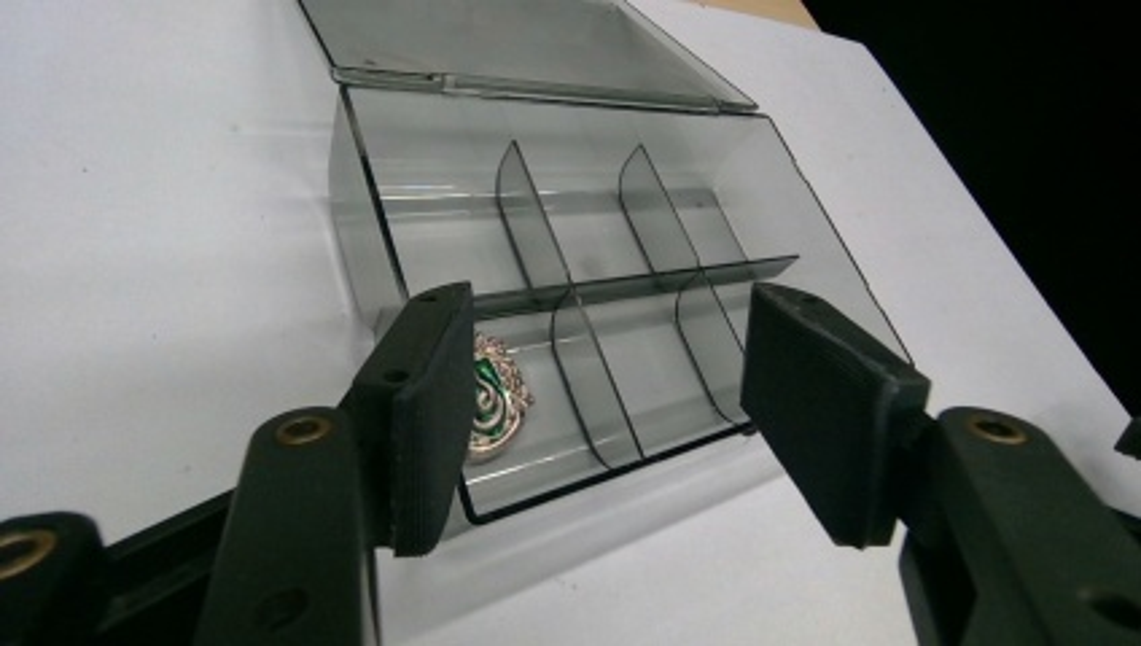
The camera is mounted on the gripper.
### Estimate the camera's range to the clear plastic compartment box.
~25.1 centimeters

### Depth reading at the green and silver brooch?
~18.2 centimeters

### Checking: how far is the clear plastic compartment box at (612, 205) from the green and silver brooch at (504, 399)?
~10.8 centimeters

